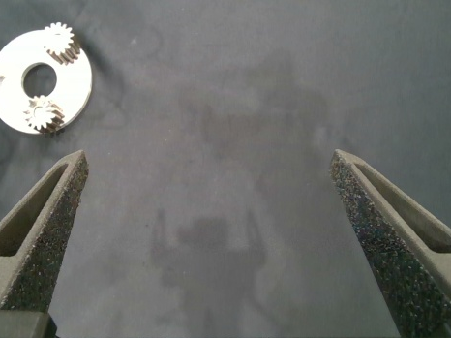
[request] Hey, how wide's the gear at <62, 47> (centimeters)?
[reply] 3.8
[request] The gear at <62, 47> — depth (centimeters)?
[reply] 37.9
